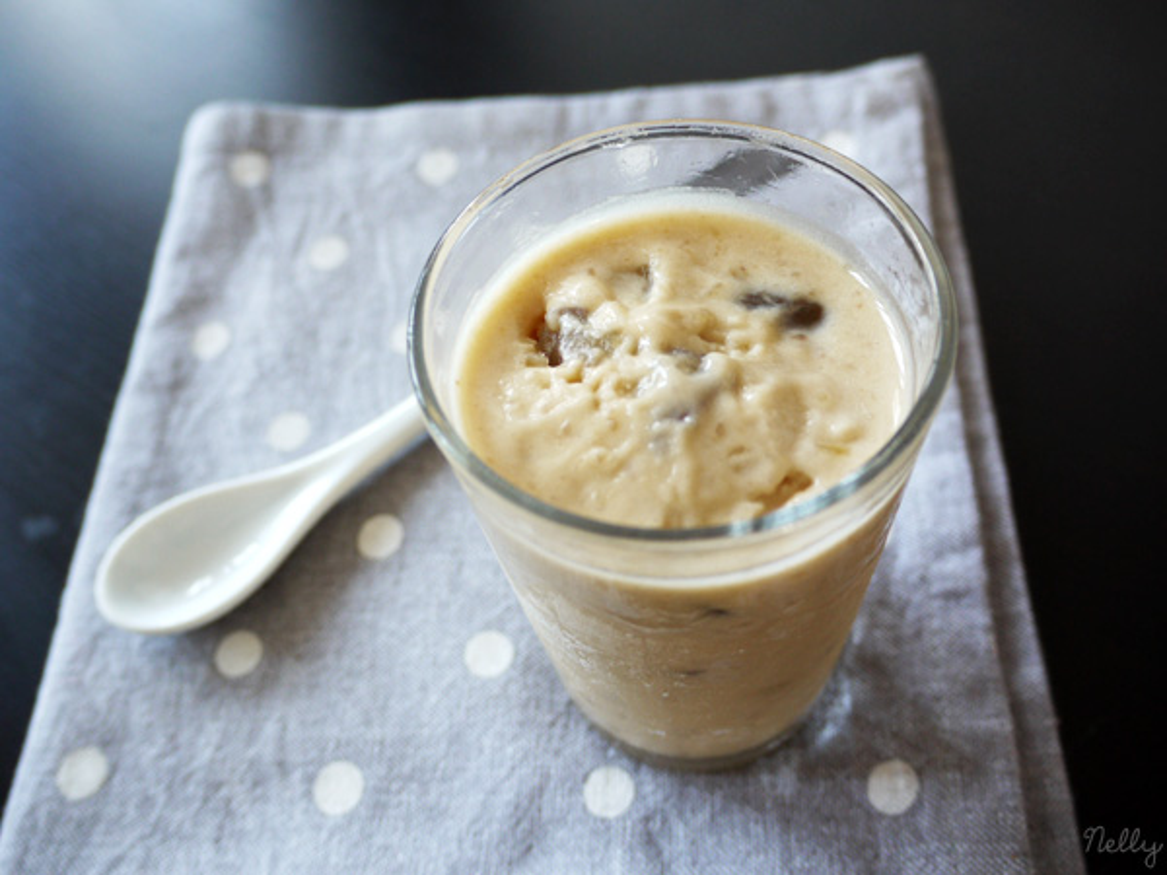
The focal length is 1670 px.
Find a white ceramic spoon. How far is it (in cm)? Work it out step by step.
Pixel: (236, 529)
Endpoints: (104, 615), (419, 417)
Size in the image = sqrt((419 - 104)^2 + (615 - 417)^2) = 372 px
Real size: about 6.9 cm
Depth = focal length * real size / size in the image = 1670 * 6.9 / 372 = 31.0 cm
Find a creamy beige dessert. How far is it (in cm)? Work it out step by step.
Pixel: (685, 444)
Endpoints: (662, 199), (708, 763)
Size in the image = sqrt((708 - 662)^2 + (763 - 199)^2) = 566 px
Real size: about 8.4 cm
Depth = focal length * real size / size in the image = 1670 * 8.4 / 566 = 24.8 cm
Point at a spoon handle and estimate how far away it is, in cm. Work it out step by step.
Pixel: (366, 450)
Endpoints: (321, 485), (421, 411)
Size in the image = sqrt((421 - 321)^2 + (485 - 411)^2) = 124 px
Real size: about 2.4 cm
Depth = focal length * real size / size in the image = 1670 * 2.4 / 124 = 32.3 cm
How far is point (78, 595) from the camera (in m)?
0.311
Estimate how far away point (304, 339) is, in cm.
34.2
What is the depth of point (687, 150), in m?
0.266
